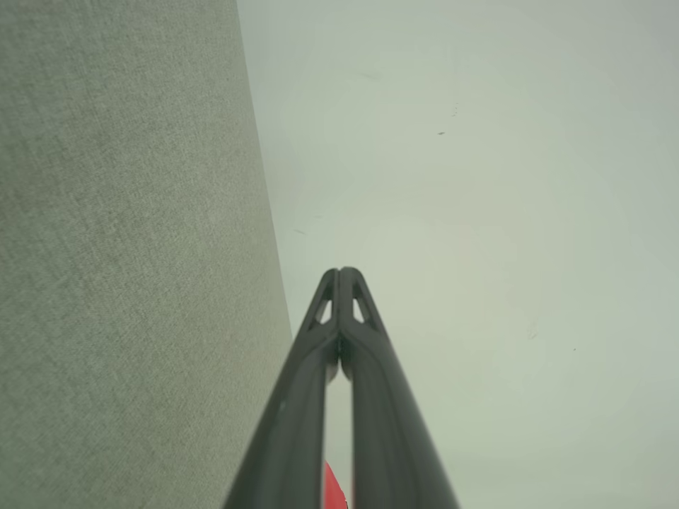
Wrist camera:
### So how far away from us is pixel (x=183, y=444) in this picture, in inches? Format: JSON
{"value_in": 10.3}

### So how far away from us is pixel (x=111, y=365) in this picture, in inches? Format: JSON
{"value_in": 7.4}

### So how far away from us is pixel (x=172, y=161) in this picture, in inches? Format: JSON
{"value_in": 10.4}

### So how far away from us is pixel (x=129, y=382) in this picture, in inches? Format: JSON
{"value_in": 8.0}

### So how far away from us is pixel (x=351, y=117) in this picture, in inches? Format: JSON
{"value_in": 21.3}

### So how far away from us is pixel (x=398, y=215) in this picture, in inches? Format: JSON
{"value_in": 23.2}

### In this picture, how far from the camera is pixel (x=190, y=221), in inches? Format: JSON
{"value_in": 11.4}

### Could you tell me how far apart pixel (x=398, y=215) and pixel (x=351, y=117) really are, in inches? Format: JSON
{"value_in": 6.9}

